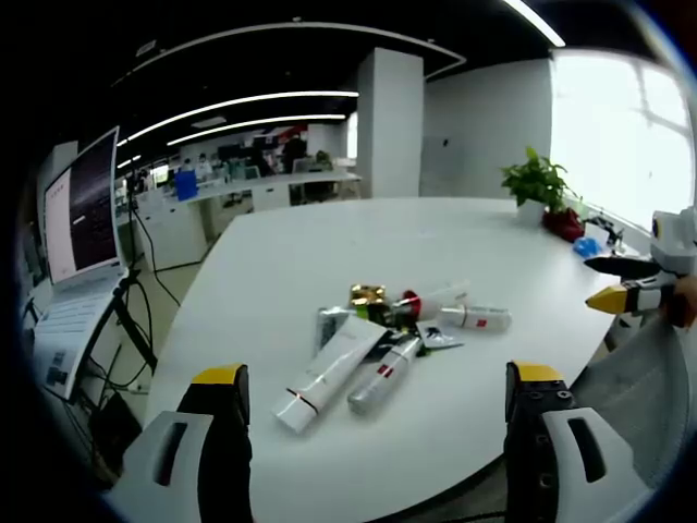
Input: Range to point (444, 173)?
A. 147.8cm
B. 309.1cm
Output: B.
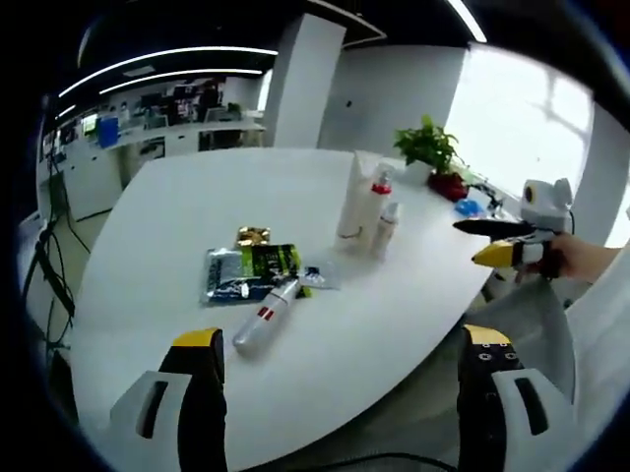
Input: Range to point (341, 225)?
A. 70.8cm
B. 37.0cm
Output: B.
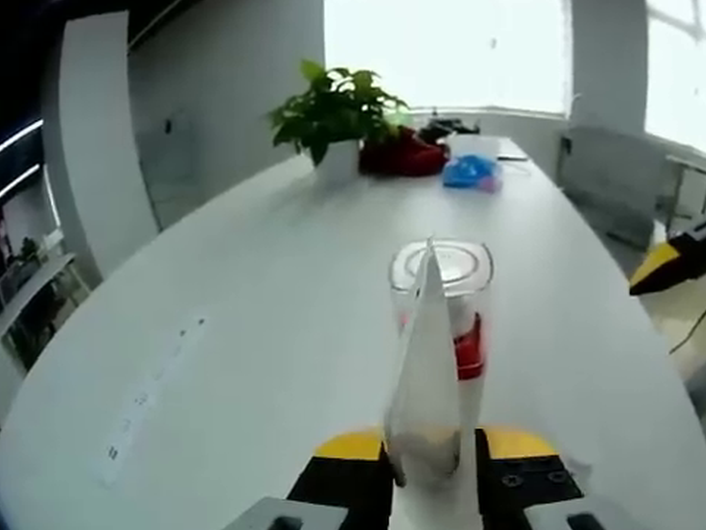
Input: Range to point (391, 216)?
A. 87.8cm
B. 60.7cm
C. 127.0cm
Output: B.
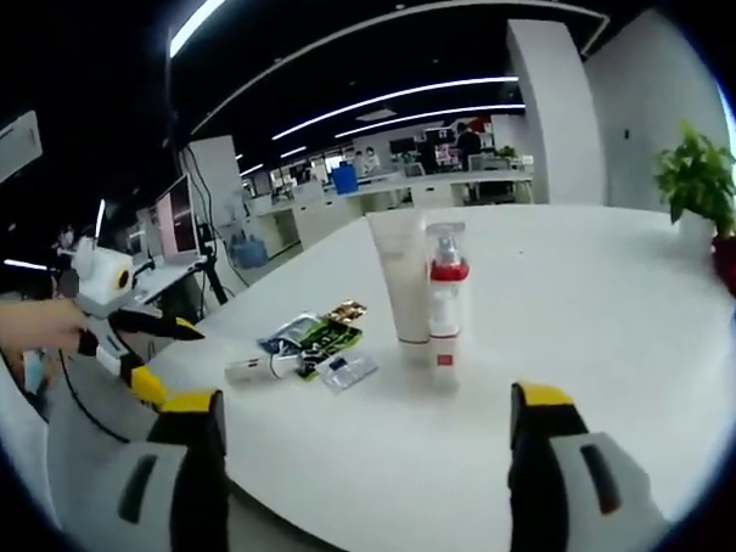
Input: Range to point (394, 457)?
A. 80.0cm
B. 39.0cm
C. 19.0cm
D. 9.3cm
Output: C.
